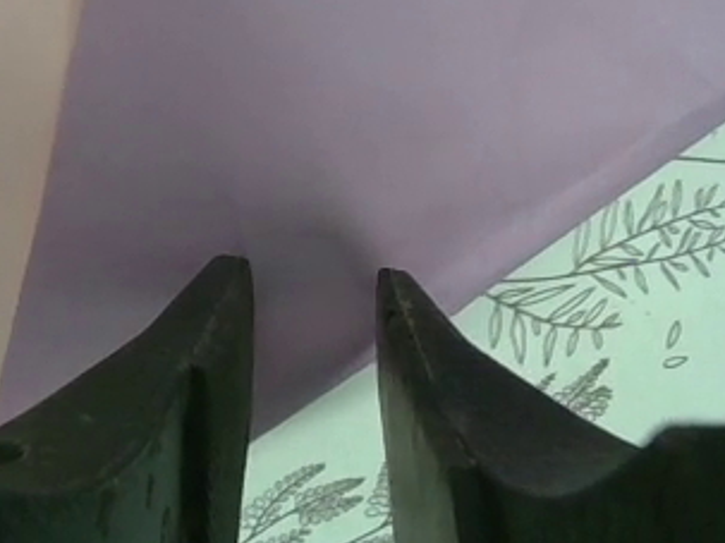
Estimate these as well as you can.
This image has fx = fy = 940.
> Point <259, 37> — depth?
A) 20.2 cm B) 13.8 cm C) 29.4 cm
B)
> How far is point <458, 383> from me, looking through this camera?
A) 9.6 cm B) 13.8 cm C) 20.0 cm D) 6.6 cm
A)
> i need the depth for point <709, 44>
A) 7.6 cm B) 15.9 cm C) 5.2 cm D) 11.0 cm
B)
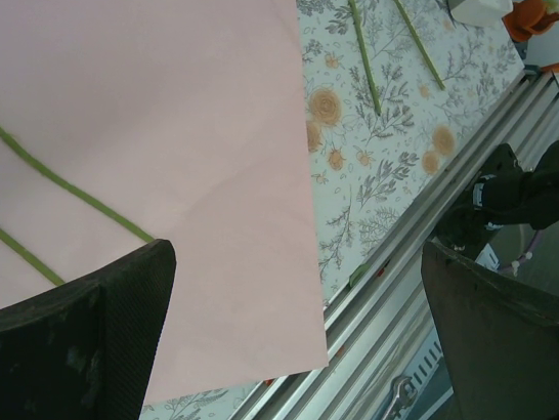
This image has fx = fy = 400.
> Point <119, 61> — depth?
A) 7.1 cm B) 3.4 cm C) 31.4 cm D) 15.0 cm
C)
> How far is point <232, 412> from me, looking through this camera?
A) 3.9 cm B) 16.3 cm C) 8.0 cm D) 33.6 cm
D)
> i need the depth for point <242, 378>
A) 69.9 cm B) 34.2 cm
B)
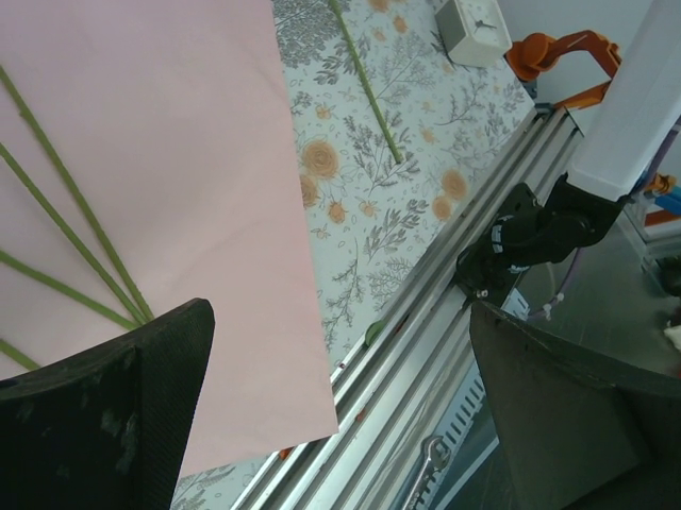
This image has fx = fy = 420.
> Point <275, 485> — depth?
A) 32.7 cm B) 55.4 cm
A)
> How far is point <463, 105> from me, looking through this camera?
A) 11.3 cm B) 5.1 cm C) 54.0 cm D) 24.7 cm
C)
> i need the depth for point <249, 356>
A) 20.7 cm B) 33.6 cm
B)
